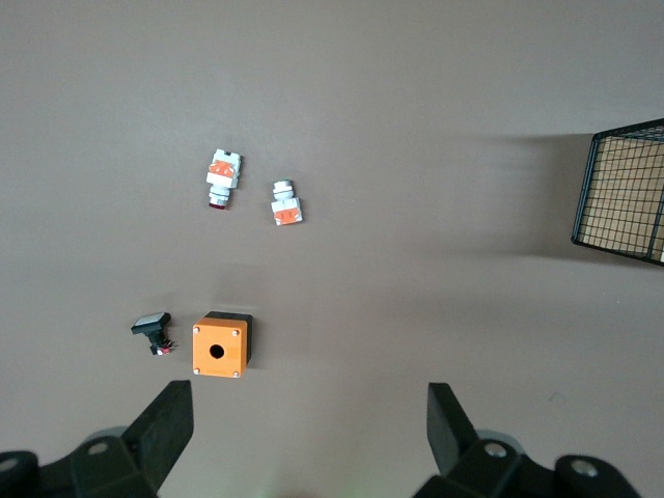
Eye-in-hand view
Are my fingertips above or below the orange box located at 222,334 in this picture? Below
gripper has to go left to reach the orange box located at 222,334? Yes
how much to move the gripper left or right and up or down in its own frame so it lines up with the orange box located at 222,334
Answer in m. 0.152 m to the left / 0.090 m down
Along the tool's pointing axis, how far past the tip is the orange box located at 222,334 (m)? About 0.405 m
